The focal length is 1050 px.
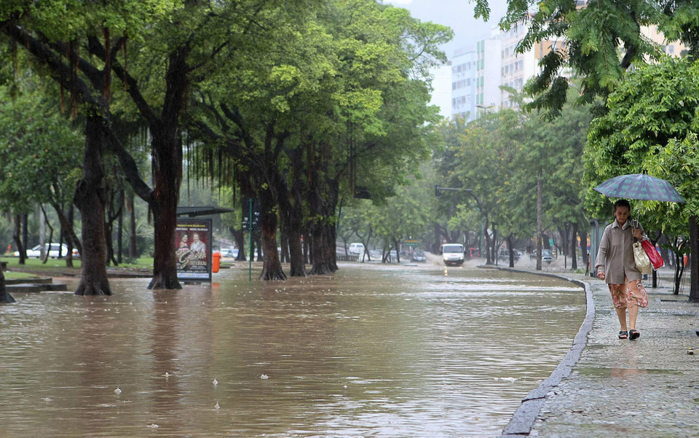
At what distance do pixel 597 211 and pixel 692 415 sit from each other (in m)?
28.4

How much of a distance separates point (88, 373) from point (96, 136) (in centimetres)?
1949

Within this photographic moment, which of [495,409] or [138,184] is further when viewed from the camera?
[138,184]

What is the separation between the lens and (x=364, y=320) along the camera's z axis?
63.9ft

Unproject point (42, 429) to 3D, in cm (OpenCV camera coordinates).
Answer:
(-230, 158, 789)

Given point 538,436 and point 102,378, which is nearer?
point 538,436

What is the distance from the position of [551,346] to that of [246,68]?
764 inches

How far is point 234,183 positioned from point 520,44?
846 inches

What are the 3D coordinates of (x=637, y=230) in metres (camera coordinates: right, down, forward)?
(3.90, 0.16, 14.29)

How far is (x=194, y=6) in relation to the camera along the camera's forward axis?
29.6m

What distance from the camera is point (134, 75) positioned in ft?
111

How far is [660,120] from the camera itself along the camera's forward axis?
2112cm

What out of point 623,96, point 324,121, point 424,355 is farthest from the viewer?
point 324,121

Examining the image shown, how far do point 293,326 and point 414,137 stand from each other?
38.5 m

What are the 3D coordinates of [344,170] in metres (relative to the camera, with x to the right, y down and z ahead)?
(-0.25, -2.55, 55.12)

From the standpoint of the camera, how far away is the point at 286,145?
48969mm

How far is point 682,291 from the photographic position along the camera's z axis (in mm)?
29141

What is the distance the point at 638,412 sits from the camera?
797cm

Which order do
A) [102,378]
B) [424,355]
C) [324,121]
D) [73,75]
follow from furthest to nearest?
1. [324,121]
2. [73,75]
3. [424,355]
4. [102,378]

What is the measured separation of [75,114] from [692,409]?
2258 centimetres

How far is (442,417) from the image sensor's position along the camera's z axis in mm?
8406

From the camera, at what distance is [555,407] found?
8133 millimetres

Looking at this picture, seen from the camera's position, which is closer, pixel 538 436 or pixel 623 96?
pixel 538 436
